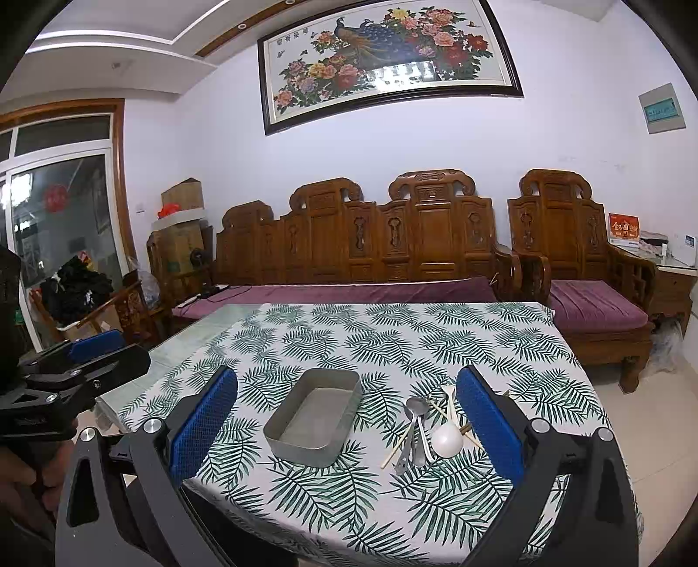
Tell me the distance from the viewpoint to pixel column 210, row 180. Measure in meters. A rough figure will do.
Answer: 2.0 metres.
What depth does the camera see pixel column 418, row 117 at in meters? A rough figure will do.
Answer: 1.4 metres.
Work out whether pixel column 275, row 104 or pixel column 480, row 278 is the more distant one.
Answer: Pixel column 275, row 104.
